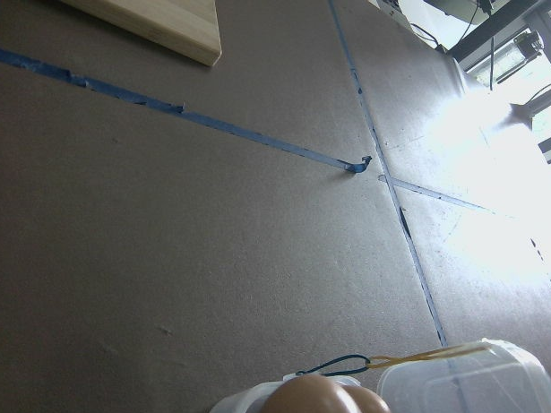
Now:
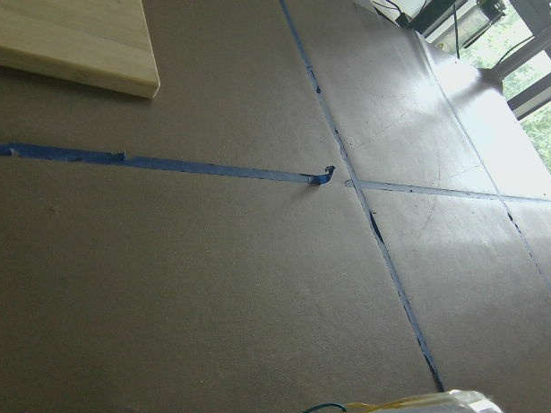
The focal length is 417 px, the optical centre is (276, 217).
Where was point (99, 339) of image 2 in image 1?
[144, 259]
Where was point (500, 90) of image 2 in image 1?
[530, 126]
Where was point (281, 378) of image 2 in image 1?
[306, 336]
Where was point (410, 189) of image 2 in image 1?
[439, 196]
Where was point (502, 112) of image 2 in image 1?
[530, 148]
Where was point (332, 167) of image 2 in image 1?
[369, 158]
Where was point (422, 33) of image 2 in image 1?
[459, 61]
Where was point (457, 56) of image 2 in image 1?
[490, 89]
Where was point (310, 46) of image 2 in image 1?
[354, 51]
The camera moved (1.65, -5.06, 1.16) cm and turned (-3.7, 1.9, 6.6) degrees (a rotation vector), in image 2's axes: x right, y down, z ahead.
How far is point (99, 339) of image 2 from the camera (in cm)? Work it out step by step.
Match in image 1: (144, 259)
Lens distortion: small
With the camera's turn undone = (144, 259) rotated by (3.7, -1.9, -6.6) degrees = (134, 248)
Parallax in y = 248 - 339 = -91 px
Pixels from centre = 248 - 217 = 31 px
Depth = (focal length * move down - pixels from centre * move ahead) / parallax = (417 * (-5.06) - 31 * 1.16) / (-91) = (-2110.02 - 35.96) / (-91) = -2145.98 / (-91) = 23.6 cm
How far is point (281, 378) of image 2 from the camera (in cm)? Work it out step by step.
Match in image 1: (306, 336)
Lens distortion: small
With the camera's turn undone = (306, 336) rotated by (3.7, -1.9, -6.6) degrees = (303, 304)
Parallax in y = 304 - 378 = -74 px
Pixels from centre = 304 - 217 = 87 px
Depth = (focal length * move down - pixels from centre * move ahead) / parallax = (417 * (-5.06) - 87 * 1.16) / (-74) = (-2110.02 - 100.92) / (-74) = -2210.94 / (-74) = 29.9 cm
